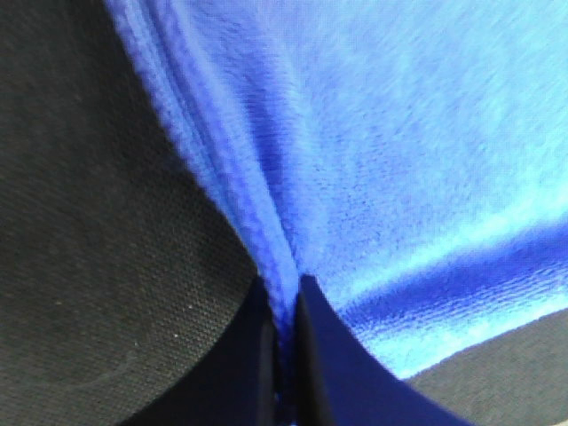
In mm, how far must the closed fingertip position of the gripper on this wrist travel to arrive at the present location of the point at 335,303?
36

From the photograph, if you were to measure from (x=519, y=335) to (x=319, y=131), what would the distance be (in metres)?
0.15

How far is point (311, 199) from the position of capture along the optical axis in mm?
139

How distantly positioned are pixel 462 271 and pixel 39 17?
159 mm

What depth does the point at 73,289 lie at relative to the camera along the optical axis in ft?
0.43

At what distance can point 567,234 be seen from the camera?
178mm

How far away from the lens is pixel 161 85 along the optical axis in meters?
0.12

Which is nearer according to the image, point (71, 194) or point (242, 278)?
point (71, 194)

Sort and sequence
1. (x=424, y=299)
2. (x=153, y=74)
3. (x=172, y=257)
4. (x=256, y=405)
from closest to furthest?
(x=256, y=405), (x=153, y=74), (x=172, y=257), (x=424, y=299)

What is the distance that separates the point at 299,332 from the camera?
0.305 ft

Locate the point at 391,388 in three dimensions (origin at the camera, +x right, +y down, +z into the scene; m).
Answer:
(0.017, 0.030, 0.069)

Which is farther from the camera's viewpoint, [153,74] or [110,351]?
[110,351]

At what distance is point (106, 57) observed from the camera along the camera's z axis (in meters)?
0.11

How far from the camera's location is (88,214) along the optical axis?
0.412 feet

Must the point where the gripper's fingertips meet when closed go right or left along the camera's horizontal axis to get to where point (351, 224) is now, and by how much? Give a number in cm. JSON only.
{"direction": "right", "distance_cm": 2.3}

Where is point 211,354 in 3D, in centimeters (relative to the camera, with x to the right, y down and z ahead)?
(-1.3, 2.9, 8.0)

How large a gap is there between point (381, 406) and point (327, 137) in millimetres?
89

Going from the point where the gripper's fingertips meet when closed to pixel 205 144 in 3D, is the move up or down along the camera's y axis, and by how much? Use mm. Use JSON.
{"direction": "up", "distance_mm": 46}

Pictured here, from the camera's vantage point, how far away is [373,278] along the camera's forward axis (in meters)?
0.15

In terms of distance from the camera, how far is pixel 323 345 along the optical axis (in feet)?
0.27

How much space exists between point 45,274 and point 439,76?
0.448 feet

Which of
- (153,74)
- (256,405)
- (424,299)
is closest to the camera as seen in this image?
(256,405)

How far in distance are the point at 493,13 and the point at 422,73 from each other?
0.03 metres

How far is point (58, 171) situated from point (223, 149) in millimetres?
44

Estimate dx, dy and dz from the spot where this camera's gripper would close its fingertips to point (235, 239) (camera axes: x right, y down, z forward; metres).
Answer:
(-0.015, -0.017, 0.024)

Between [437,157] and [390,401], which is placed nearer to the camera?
[390,401]

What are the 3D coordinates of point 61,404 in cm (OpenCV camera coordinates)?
(-7.1, 6.8, 14.3)
